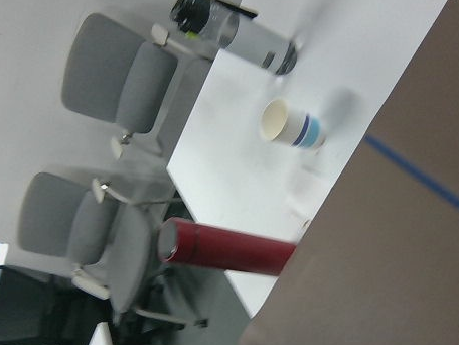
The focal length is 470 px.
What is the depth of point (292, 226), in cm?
76.2
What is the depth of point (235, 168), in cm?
92.0
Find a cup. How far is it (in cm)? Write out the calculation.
Location: (285, 124)
Endpoints: (261, 116), (320, 130)
Apparent size = sqrt((320 - 261)^2 + (130 - 116)^2) = 61 px
Physical size: about 9.9 cm
Depth = focal length * physical size / apparent size = 470 * 9.9 / 61 = 76.3 cm
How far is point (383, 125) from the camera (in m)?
0.587
